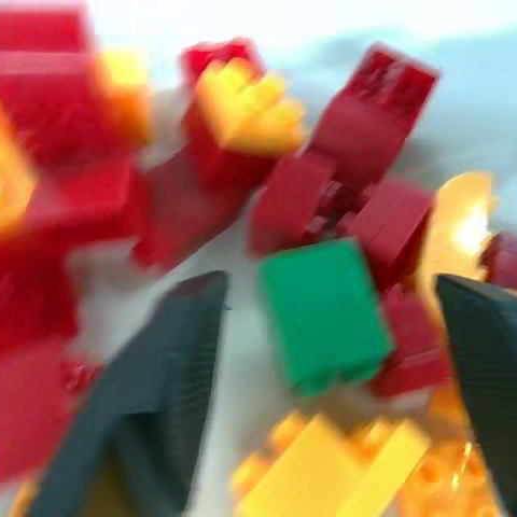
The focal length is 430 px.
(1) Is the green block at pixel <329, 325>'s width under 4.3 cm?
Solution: yes
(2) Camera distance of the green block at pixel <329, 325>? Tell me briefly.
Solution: The green block at pixel <329, 325> lies at roughly 0.123 m from the camera.
